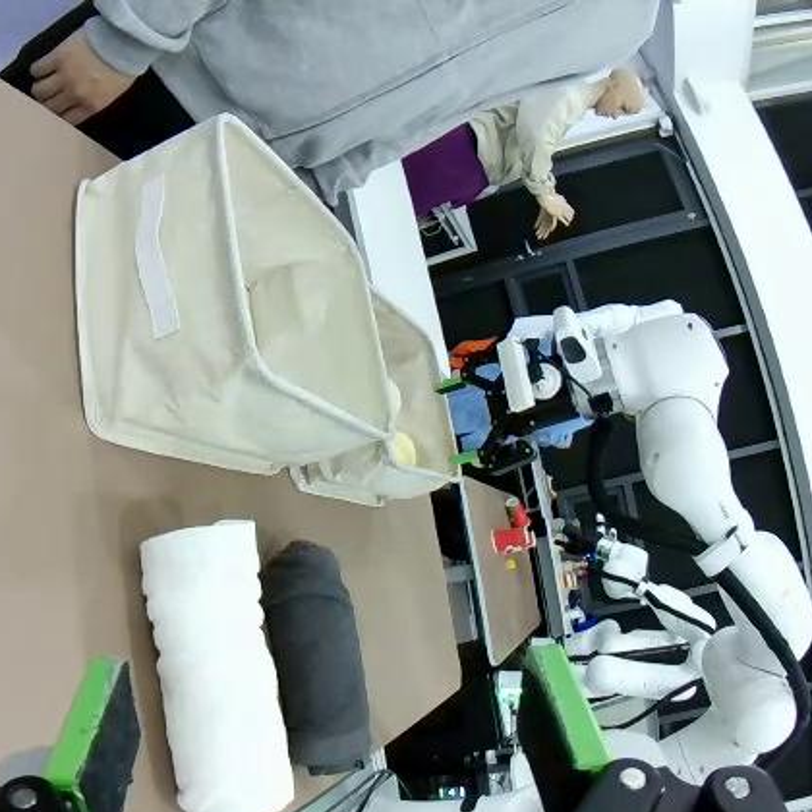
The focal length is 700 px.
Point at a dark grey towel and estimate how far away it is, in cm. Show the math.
Position in the image: (321, 656)
Endpoints: (295, 541), (337, 771)
Span in the image = √((337 − 295)² + (771 − 541)²) = 234 px
Real span ≈ 21.0 cm
Depth = focal length × real span / span in the image = 700 × 21.0 / 234 = 62.8 cm
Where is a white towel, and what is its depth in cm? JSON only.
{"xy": [213, 667], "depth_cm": 44.3}
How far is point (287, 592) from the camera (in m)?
0.598
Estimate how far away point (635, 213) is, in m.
4.131
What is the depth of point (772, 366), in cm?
366.6
